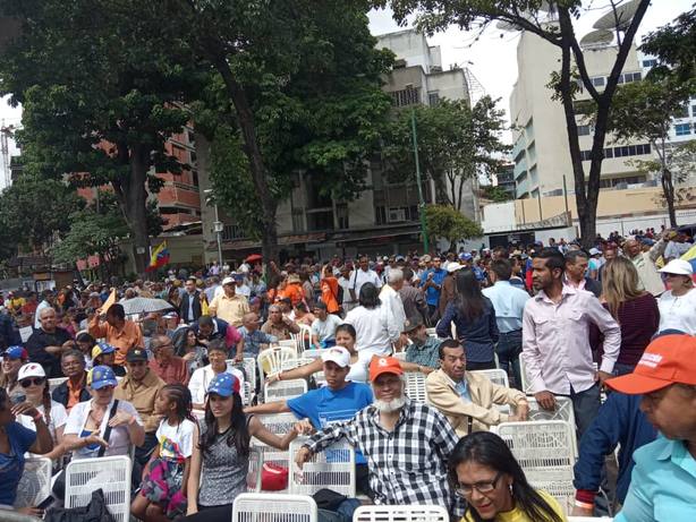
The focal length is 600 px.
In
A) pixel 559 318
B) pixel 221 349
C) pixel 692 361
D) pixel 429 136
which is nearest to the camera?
pixel 692 361

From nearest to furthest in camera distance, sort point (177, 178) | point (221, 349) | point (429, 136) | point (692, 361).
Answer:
point (692, 361) < point (221, 349) < point (429, 136) < point (177, 178)

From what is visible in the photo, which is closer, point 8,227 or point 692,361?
point 692,361

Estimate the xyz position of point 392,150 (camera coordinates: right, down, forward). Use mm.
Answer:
(2341, -5809, 31281)

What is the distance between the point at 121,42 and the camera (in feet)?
38.8

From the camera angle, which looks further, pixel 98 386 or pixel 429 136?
pixel 429 136

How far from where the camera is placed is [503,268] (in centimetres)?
649

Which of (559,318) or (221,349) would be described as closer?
(559,318)

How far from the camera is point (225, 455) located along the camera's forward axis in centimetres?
403

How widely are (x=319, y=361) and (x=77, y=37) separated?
884 cm

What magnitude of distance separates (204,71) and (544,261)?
1113 inches

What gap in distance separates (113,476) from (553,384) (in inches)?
122

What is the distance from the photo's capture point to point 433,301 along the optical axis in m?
12.1

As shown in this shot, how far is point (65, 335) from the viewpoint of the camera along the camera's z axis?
7.57 metres

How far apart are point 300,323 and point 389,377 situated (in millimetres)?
5906

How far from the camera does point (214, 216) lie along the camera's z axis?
122ft

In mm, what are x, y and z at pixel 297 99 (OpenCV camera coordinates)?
(-2608, -8379, 30922)

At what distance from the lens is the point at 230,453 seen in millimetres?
4035

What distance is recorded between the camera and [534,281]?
4.31 metres

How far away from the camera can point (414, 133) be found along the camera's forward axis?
89.9ft

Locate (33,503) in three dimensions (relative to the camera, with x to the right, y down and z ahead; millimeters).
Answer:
(-2159, 1665, 4105)

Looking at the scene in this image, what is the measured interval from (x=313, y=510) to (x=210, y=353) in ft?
10.2

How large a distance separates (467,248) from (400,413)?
34.9 meters
